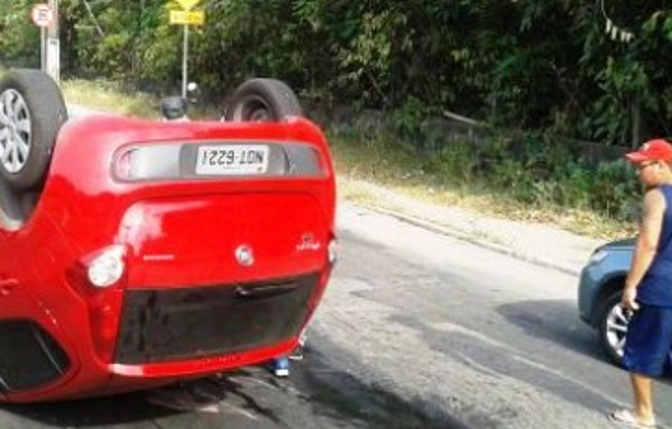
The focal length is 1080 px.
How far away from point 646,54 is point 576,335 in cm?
601

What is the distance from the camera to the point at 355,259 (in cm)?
1036

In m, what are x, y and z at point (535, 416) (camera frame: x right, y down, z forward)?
(1.08, 1.10, 5.92)

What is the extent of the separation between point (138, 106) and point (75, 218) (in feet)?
79.4

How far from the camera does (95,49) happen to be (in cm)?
3537

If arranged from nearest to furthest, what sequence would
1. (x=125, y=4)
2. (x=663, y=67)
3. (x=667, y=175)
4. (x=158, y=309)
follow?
(x=158, y=309)
(x=667, y=175)
(x=663, y=67)
(x=125, y=4)

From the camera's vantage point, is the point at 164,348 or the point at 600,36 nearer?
the point at 164,348

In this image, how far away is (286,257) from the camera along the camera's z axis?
195 inches

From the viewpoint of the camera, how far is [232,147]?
4.67 m

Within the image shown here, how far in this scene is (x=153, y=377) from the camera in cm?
473

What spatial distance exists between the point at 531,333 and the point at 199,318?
3777 mm

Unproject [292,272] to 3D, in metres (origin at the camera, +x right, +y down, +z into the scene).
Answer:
(-0.20, 0.27, 4.99)

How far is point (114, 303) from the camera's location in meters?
4.43

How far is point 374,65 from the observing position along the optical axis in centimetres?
1911

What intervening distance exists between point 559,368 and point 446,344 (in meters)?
0.77

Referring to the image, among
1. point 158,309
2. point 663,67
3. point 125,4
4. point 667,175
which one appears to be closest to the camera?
point 158,309

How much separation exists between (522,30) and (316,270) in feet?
36.3

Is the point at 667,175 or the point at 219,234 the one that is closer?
the point at 219,234

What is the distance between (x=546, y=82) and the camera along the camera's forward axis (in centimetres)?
1559

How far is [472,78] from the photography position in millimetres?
17064

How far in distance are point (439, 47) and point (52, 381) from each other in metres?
13.5

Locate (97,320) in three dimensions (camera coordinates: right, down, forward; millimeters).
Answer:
(-1002, 445, 4470)
